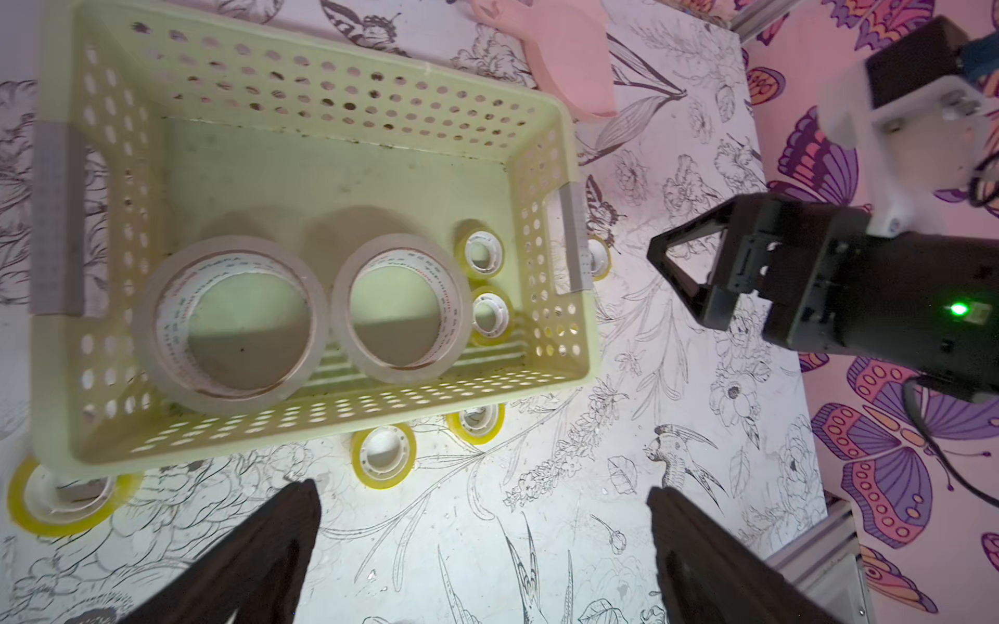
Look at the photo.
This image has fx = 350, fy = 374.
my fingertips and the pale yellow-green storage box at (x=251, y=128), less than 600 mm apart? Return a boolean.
True

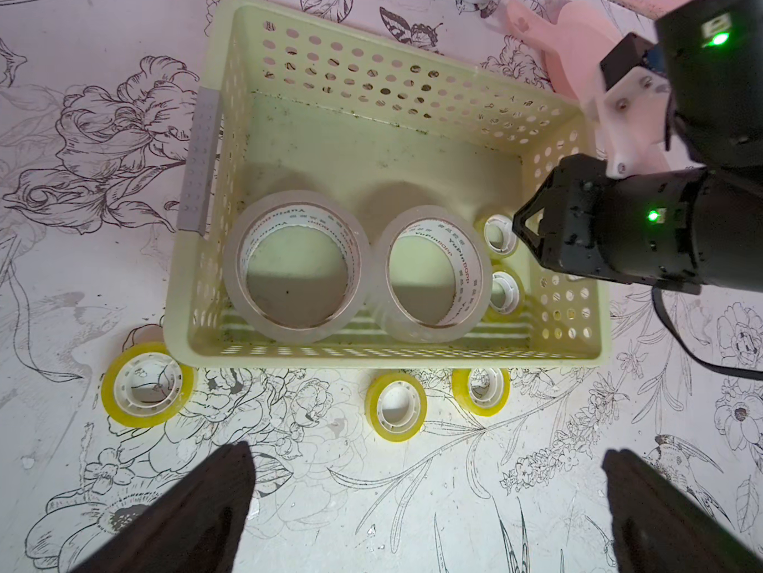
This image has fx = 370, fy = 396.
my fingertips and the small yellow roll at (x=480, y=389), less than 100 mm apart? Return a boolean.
False

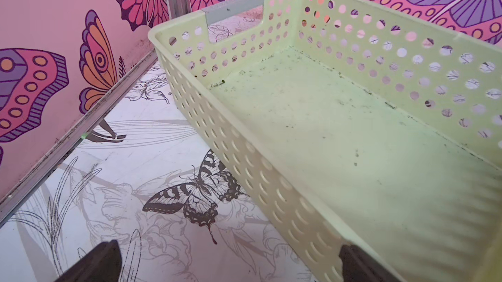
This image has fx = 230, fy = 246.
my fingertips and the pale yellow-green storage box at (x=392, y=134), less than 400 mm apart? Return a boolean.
True

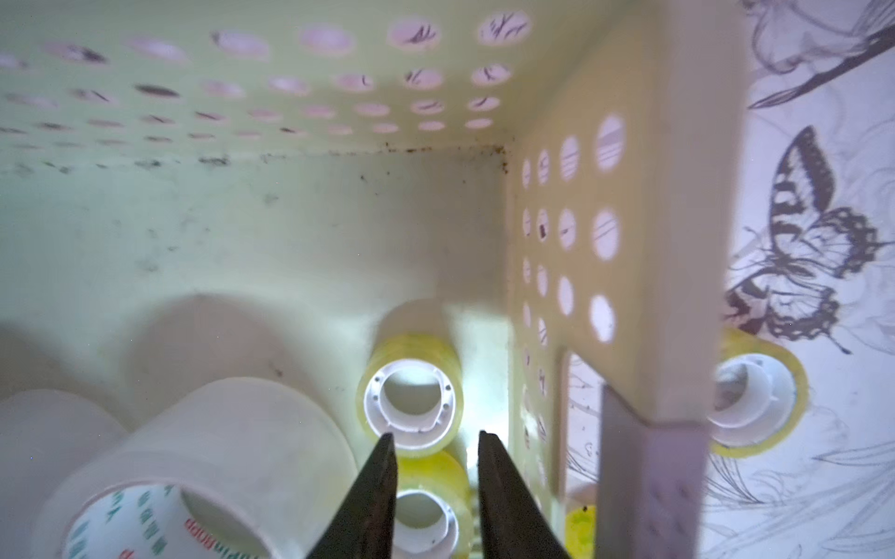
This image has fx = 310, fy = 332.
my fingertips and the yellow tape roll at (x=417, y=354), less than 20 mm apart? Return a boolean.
False

